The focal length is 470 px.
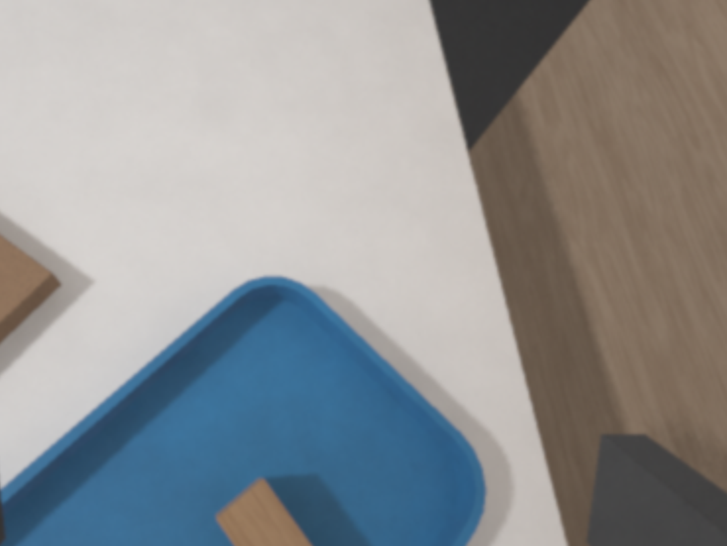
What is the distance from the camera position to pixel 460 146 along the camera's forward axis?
48.6 cm

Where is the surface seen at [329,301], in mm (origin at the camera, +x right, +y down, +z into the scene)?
(-31, 23, 378)

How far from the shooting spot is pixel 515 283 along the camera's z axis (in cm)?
85.0

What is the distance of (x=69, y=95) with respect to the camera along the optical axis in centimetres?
37.8

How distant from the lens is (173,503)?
287 millimetres

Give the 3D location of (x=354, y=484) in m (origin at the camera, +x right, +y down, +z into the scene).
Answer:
(-0.009, 0.146, 0.327)

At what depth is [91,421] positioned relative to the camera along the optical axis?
0.27 metres

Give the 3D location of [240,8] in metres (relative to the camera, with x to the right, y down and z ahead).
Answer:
(-0.130, -0.272, 0.475)

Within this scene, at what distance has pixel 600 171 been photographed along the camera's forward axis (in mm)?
680

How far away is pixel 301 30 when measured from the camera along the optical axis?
48.7cm

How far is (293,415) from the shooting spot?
1.088 feet

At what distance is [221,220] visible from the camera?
0.38 meters
